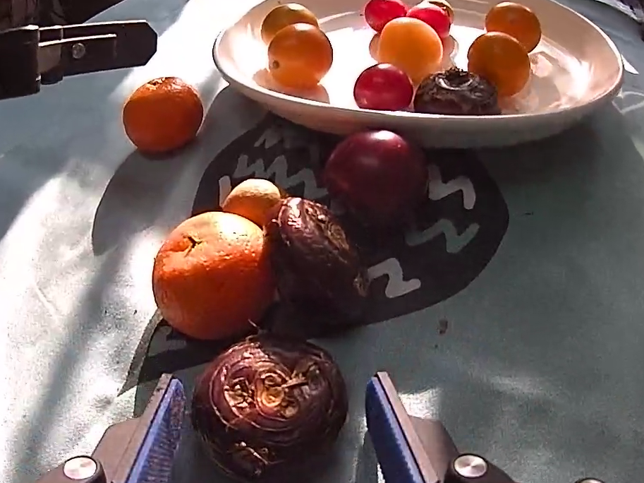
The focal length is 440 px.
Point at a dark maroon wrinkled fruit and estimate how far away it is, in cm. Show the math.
Position in the image: (269, 401)
Endpoints: (193, 396), (343, 424)
Apparent size = √((343 - 193)² + (424 - 396)²) = 153 px
True size ≈ 4.2 cm
Depth = focal length × true size / apparent size = 440 × 4.2 / 153 = 12.1 cm
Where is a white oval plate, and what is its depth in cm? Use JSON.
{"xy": [579, 70], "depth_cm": 20.2}
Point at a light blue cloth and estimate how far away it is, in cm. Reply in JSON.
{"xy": [626, 299], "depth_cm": 12.5}
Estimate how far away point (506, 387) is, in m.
0.121
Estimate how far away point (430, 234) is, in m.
0.165
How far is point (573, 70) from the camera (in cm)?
20.5
